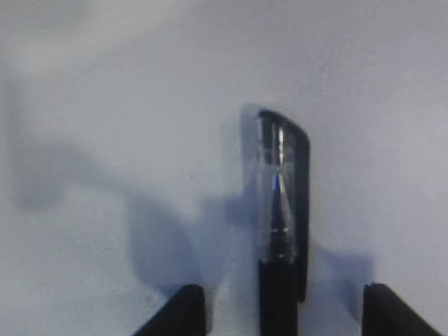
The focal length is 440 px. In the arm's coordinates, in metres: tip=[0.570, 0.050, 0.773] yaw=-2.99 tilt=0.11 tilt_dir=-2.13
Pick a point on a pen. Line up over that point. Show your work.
Pen: at (282, 142)
Where the gripper would land: (284, 316)
Offset right in the image ≈ -0.002 m
Offset up in the image ≈ 0.050 m
Image right, in the arm's axes = (cos(yaw), sin(yaw)) = (cos(-2.99), sin(-2.99)) = (-0.989, -0.151)
Image up, in the arm's axes = (-sin(yaw), cos(yaw)) = (0.151, -0.989)
Move = offset right × image right + offset up × image up = -0.002 × (-0.989, -0.151) + 0.050 × (0.151, -0.989) = (0.010, -0.049) m
Goal = tip + move = (0.570, 0.050) + (0.010, -0.049) = (0.580, 0.001) m
Distance to move = √(0.010² + (-0.049)²) = 0.050 m
Lined up already (within 0.02 m)? 0.050 ≥ 0.02, so no
